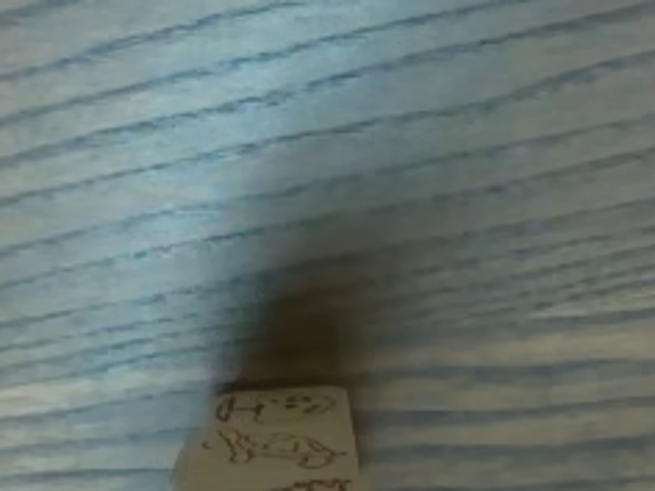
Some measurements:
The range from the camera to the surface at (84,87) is 19.1 cm.
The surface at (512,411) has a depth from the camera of 19.9 cm.
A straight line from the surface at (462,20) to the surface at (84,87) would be 8.1 cm long.
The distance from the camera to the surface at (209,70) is 19.2 cm.
